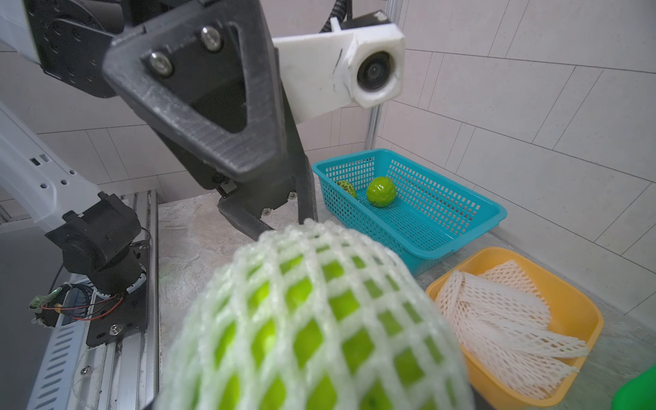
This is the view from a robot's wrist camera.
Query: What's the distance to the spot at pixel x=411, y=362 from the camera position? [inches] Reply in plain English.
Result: In camera coordinates, the spot at pixel x=411, y=362 has a depth of 2.3 inches.
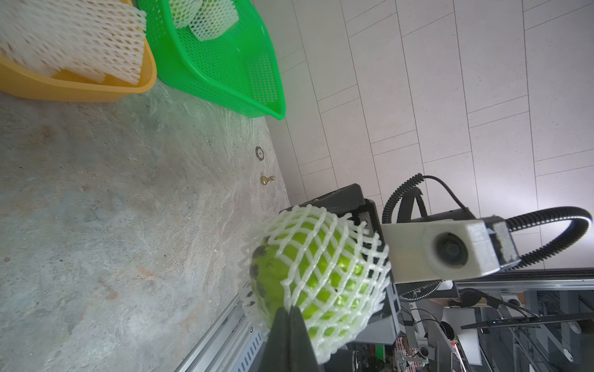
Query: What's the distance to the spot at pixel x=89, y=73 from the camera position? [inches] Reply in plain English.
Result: In camera coordinates, the spot at pixel x=89, y=73 has a depth of 9.2 inches.
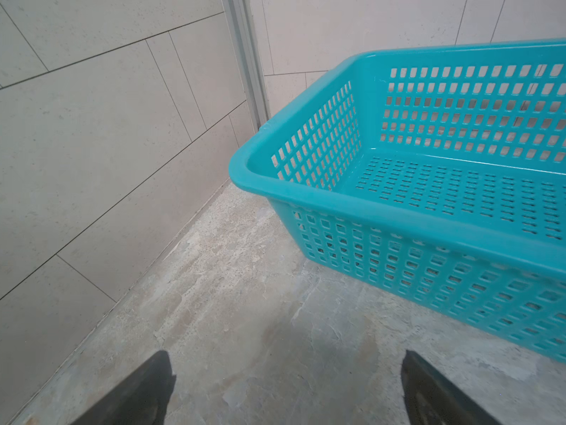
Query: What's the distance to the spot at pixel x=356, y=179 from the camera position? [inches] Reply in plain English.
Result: In camera coordinates, the spot at pixel x=356, y=179 has a depth of 11.6 inches.
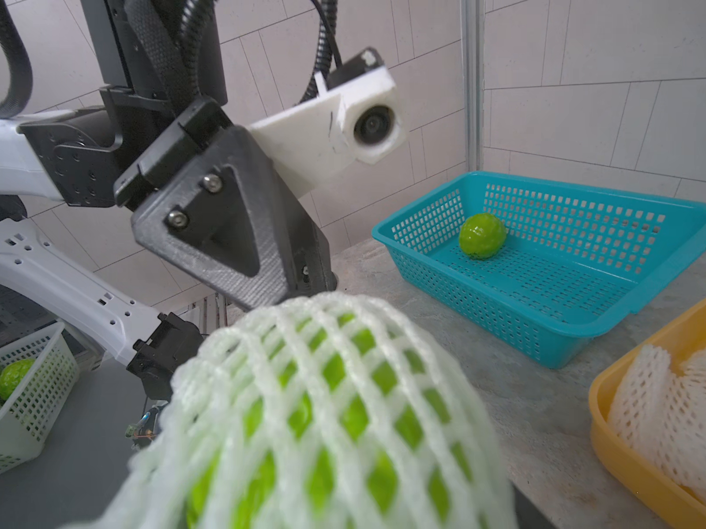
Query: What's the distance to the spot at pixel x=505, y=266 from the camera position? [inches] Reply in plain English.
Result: In camera coordinates, the spot at pixel x=505, y=266 has a depth of 21.2 inches.
